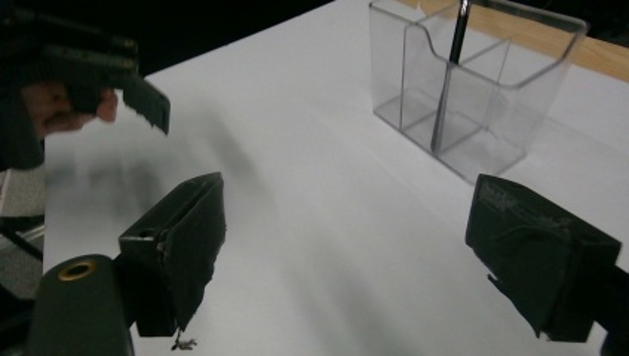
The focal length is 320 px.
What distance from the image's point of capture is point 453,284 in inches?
7.69

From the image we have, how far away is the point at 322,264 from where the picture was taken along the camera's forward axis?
21.7 cm

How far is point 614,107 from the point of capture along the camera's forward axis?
0.27 meters

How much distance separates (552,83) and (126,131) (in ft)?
1.29

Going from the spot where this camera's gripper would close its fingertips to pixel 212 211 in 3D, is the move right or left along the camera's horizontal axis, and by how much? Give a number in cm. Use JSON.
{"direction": "left", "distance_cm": 3.5}

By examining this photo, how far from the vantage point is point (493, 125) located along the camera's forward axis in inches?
7.76

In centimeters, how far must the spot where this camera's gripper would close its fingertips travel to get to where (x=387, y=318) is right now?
11.3

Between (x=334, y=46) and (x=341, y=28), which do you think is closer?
(x=334, y=46)

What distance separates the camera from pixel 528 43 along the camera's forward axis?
0.21 m

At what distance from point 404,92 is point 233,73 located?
24.1cm

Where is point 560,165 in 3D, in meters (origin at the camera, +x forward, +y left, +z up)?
(0.240, -0.185, 0.009)

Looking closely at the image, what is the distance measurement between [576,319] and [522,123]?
0.577ft

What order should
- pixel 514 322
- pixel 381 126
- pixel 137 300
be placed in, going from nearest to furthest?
1. pixel 137 300
2. pixel 514 322
3. pixel 381 126

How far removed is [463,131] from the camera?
22.0 cm

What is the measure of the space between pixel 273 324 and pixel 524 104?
7.92 inches

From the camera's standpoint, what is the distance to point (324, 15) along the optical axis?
0.48 metres

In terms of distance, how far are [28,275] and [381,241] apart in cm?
121.0

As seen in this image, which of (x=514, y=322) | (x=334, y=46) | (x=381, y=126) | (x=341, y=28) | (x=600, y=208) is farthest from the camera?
(x=341, y=28)

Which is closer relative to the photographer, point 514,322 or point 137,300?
point 137,300

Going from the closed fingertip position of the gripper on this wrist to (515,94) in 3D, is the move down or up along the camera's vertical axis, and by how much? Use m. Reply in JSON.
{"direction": "up", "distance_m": 0.053}

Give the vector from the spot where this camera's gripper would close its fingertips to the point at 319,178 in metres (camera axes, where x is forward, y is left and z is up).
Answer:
(0.157, 0.004, 0.006)

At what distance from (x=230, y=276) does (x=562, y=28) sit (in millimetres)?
259

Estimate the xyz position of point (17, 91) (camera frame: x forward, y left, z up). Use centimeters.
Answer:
(19.1, 17.7, 5.1)

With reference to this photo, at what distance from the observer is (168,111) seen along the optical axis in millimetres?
199

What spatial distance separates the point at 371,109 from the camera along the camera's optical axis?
31.9 cm

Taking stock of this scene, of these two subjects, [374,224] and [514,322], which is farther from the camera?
[374,224]

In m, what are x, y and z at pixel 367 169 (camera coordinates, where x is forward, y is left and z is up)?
(0.267, -0.044, 0.006)
